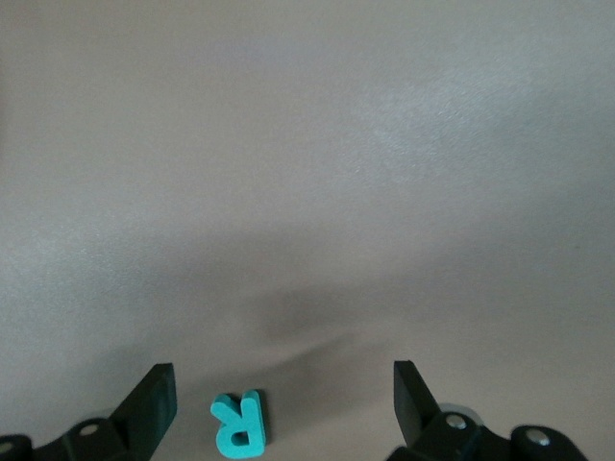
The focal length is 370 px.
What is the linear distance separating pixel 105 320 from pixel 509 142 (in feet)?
0.790

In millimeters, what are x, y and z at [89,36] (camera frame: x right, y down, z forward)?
(-114, -102, 191)

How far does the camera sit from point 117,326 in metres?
0.202

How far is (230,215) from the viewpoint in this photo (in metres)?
0.200

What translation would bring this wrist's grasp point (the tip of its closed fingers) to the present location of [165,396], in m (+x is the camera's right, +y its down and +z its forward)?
(-0.043, 0.002, -0.025)

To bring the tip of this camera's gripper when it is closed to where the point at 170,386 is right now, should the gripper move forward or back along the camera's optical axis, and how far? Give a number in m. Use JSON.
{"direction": "back", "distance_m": 0.019}

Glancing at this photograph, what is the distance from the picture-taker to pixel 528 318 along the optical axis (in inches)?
8.17

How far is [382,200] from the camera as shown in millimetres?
201

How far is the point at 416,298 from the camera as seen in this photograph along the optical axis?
0.205 m

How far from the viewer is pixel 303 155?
0.198m

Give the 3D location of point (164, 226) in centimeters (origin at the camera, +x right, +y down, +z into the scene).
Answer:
(-7.8, -0.3, 19.9)

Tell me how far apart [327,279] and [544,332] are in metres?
0.127

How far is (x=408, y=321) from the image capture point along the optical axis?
0.676ft

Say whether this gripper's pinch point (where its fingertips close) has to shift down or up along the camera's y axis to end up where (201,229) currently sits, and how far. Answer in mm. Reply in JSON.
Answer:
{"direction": "up", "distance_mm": 61}

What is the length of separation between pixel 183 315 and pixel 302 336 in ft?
0.217

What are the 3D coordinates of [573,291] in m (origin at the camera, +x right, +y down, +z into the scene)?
(0.148, 0.033, 0.207)

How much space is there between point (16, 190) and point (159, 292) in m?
0.092

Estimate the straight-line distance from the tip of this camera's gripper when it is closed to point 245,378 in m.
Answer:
0.054

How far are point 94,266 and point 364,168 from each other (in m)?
0.155

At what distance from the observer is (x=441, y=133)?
0.199m

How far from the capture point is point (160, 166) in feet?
0.645

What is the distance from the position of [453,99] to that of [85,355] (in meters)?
0.244
